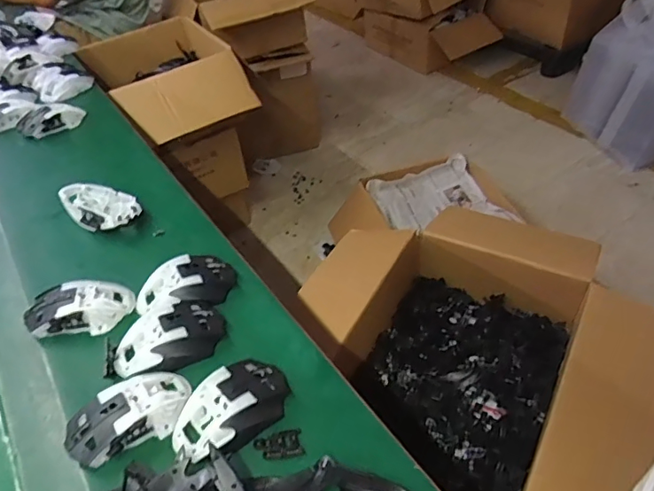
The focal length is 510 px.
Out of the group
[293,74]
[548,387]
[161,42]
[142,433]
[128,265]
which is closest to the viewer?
[142,433]

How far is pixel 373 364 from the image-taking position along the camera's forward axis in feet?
3.396

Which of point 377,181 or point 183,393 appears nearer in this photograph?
point 183,393

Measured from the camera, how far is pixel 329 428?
1.614 feet

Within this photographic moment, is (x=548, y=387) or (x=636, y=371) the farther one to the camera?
(x=548, y=387)

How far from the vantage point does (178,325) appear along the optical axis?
0.545 m

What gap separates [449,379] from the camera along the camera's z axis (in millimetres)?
1002

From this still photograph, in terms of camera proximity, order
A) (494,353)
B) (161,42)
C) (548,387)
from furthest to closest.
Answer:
(161,42) → (494,353) → (548,387)

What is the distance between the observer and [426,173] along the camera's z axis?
1592 millimetres

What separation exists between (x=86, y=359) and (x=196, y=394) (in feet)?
0.501

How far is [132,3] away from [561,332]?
157.9 centimetres

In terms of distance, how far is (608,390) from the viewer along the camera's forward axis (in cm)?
75.6

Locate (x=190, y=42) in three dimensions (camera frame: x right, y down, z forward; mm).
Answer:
(-403, -600, 1517)

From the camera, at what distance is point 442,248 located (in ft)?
3.526

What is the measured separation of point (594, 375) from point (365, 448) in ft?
1.532

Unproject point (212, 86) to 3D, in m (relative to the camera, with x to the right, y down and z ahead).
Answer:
(-0.288, -0.399, 1.283)

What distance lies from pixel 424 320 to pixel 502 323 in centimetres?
15.9

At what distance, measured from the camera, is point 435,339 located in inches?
42.07

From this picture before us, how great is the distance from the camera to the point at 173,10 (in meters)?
1.785

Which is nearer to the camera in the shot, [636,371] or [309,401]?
[309,401]

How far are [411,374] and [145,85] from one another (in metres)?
0.912

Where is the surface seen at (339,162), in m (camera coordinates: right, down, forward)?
(0.049, -0.315, 1.947)

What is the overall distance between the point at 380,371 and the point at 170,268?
552mm
